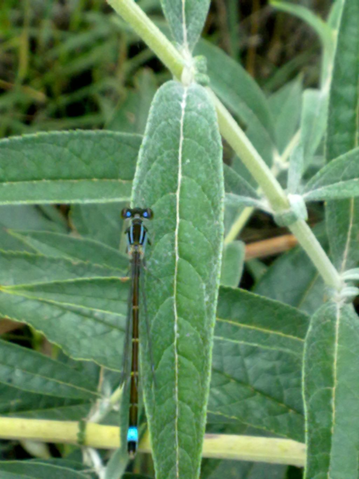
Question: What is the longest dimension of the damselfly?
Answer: 3.1 centimeters

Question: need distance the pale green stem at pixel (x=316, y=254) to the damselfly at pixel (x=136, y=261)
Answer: 2.3 centimeters

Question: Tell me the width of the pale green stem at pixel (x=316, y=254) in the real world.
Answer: 0.2 centimeters

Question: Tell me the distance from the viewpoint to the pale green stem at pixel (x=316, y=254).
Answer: 11.0 centimeters

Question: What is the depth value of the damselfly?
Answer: 11.2 centimeters

